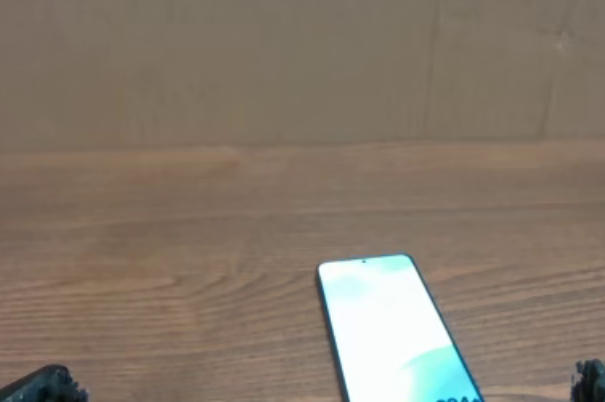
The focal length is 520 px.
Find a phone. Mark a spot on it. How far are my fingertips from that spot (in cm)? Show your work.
Where the fingertips would meet: pixel (326, 394), depth ≈ 9.5 cm
Phone: pixel (414, 401), depth ≈ 28.7 cm
Ahead = object depth - fingertip depth = 28.7 - 9.5 = 19.2 cm
Right of the fingertips ≈ 4.7 cm
Down from the fingertips ≈ 7.2 cm
Total distance = √(ahead² + right² + down²) = √(19.2² + 4.7² + 7.2²) = 21.0 cm
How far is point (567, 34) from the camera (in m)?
0.583
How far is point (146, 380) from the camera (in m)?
0.311
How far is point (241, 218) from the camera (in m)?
0.471
